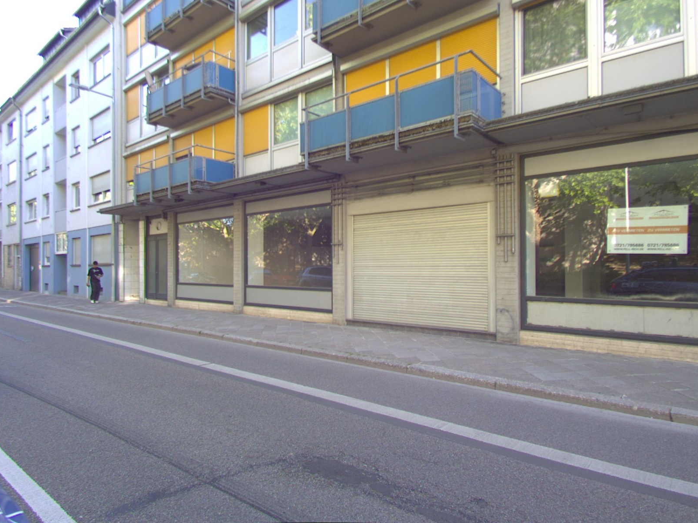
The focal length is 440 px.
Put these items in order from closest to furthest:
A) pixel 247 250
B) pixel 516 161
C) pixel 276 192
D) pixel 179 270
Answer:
pixel 516 161 → pixel 276 192 → pixel 247 250 → pixel 179 270

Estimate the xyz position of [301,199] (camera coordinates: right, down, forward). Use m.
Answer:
(-1.27, -1.59, 11.50)

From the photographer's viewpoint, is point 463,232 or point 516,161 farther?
point 463,232

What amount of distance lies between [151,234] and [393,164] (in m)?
11.2

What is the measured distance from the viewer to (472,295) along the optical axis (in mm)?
8536

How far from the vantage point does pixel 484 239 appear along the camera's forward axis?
8.45 metres

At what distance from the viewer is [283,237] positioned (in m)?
19.6

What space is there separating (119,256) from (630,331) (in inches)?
708

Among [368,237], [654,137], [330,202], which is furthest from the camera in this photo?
[330,202]

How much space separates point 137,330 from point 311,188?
5904 millimetres

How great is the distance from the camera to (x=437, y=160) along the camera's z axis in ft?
29.3

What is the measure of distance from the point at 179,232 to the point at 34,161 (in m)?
18.3

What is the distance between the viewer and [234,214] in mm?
13087

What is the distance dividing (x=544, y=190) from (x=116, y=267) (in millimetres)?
17031

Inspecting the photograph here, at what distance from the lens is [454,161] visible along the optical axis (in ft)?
28.5

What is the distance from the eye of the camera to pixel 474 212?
8.59 metres

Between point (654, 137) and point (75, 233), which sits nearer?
point (654, 137)

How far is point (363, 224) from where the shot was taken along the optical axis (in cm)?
1024

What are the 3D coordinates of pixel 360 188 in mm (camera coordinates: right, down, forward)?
(268, -1662, 10216)

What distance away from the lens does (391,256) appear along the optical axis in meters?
9.75

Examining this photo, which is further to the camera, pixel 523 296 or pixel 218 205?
pixel 218 205

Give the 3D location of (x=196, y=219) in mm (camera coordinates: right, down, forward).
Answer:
(-5270, -1388, 14680)

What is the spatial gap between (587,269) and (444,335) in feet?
19.1
